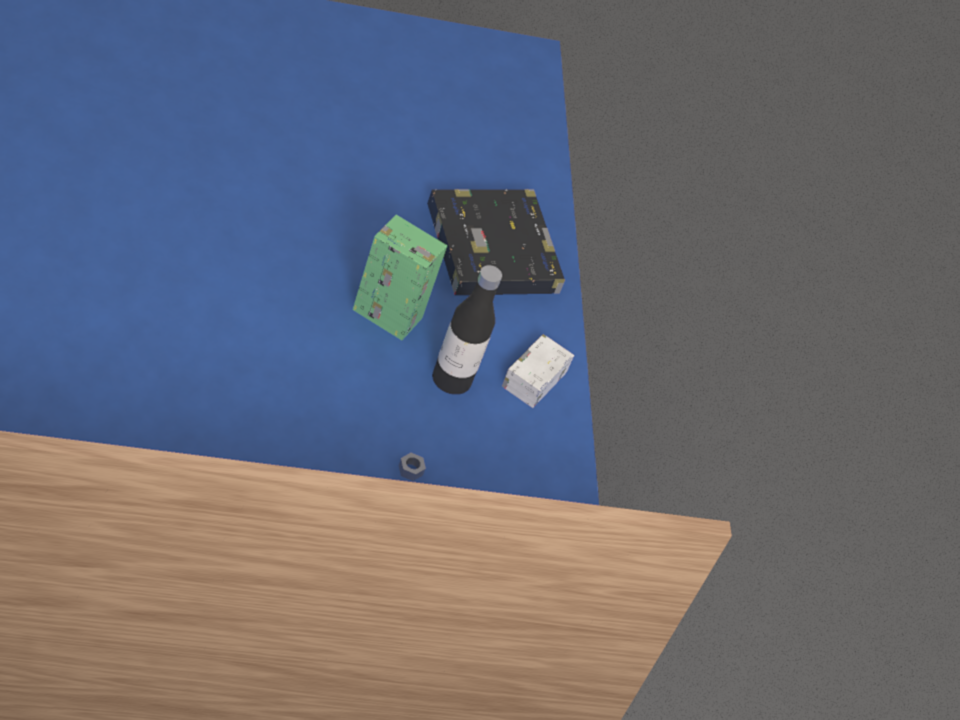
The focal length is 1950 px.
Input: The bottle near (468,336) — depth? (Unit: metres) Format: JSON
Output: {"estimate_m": 2.73}
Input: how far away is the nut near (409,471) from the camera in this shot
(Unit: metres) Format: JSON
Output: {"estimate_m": 2.69}
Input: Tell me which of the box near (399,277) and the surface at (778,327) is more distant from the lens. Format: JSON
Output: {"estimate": "surface at (778,327)"}
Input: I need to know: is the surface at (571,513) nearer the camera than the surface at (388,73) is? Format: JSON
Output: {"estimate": true}
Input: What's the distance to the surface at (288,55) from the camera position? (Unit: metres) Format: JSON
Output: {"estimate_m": 3.20}
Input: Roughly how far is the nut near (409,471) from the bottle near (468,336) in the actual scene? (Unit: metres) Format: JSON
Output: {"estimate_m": 0.21}
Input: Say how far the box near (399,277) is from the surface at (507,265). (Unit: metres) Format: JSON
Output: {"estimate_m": 0.24}
